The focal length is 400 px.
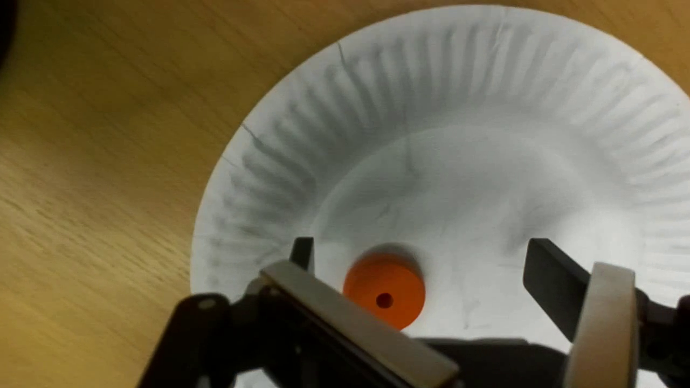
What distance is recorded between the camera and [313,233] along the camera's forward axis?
0.175 meters

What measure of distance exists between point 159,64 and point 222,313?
0.113 m

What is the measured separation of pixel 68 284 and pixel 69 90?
93mm

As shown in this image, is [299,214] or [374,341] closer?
[374,341]

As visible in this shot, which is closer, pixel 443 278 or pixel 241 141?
pixel 241 141

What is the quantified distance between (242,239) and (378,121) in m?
0.075

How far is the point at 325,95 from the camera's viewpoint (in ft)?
0.507

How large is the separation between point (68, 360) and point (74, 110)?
0.129 metres

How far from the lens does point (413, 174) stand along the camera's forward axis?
6.68 inches

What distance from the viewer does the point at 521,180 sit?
0.561 feet

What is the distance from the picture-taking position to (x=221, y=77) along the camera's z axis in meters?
0.163

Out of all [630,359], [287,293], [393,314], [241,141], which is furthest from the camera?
[393,314]

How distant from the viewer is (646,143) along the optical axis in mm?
157

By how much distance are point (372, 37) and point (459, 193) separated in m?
0.074

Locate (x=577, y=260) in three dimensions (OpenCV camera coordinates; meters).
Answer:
(0.105, 0.030, 0.181)

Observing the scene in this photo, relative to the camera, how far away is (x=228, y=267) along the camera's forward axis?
0.168m

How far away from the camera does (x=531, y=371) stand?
0.279 ft

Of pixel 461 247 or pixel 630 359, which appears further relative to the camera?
pixel 461 247

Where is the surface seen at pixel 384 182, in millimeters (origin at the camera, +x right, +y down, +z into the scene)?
(16, -6, 170)

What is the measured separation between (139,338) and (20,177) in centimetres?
9.3

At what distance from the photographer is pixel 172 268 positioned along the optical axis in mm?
189

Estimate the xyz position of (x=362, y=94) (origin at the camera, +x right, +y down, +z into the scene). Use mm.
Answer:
(6, -40, 156)

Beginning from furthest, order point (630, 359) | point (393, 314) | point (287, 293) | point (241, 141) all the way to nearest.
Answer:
point (393, 314), point (241, 141), point (287, 293), point (630, 359)
